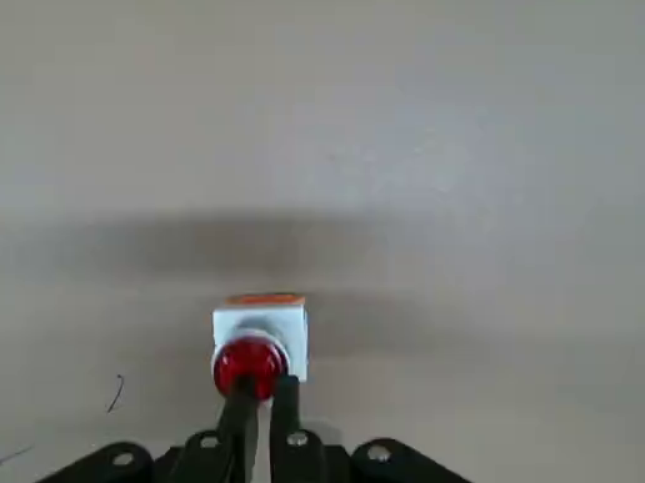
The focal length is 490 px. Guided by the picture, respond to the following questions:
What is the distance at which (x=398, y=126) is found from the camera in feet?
0.780

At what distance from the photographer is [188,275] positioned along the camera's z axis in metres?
0.242

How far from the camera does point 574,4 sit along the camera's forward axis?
234 mm

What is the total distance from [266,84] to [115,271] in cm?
12.2

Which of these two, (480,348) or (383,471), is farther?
(480,348)

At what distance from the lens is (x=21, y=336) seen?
0.800 ft

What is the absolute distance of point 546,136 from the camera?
0.238 m

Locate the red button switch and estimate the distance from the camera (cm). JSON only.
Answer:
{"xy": [256, 343], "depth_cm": 16.7}

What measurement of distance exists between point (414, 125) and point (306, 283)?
9.4 centimetres

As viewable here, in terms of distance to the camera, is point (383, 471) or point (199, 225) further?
point (199, 225)

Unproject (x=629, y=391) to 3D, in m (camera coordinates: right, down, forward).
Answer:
(0.150, 0.074, 0.246)

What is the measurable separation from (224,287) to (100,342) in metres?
0.071

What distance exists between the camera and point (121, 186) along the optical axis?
9.40 inches

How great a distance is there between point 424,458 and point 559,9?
8.85 inches

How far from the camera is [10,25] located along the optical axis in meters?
0.233

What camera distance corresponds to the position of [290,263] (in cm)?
24.2

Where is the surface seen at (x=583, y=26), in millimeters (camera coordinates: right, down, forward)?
(125, -104, 235)
